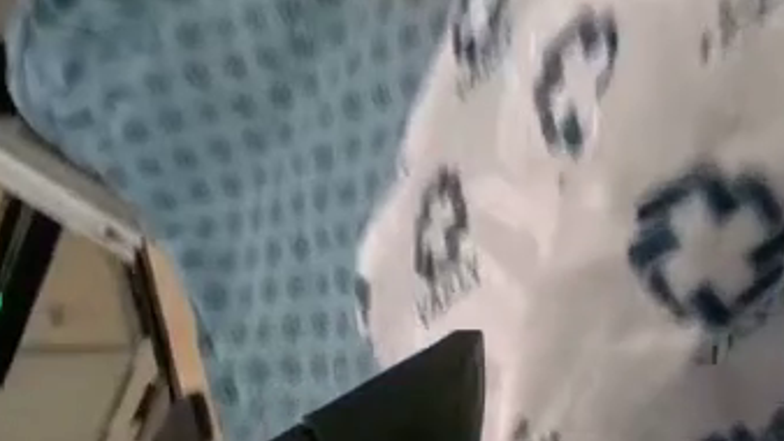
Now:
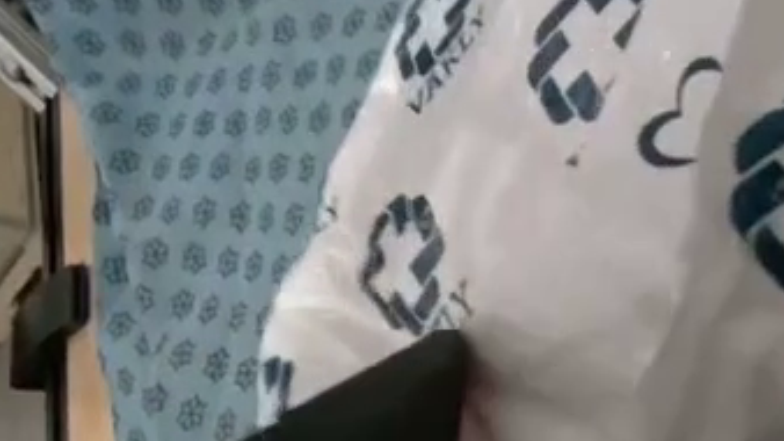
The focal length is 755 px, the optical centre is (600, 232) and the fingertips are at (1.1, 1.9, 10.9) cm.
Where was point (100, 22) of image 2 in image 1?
[169, 181]
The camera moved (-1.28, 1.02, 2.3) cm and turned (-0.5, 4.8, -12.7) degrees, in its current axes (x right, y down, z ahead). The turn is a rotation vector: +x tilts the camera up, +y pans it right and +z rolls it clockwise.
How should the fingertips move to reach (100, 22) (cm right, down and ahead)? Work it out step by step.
In image 1: (169, 181)
Lens distortion: small
With the camera's turn undone = (169, 181) rotated by (0.5, -4.8, 12.7) degrees = (105, 66)
Parallax in y = 66 − 22 = 44 px
Pixels from centre = 66 − 232 = -166 px
Depth = (focal length × move down − pixels from centre × move ahead) ÷ parallax = (755 × 1.02 − (-166) × 2.3) ÷ 44 = (770.1 − (-381.8)) ÷ 44 = 1151.9 ÷ 44 = 26.2 cm
Right of the camera ≈ -17.6 cm
Down from the camera ≈ -7.4 cm
From the fingertips = (right, down, depth) − fingertips = (-17.6, -7.4, 26.2) − (1.1, 1.9, 10.9) = (-18.7, -9.3, 15.3) cm
Between the fingers? no
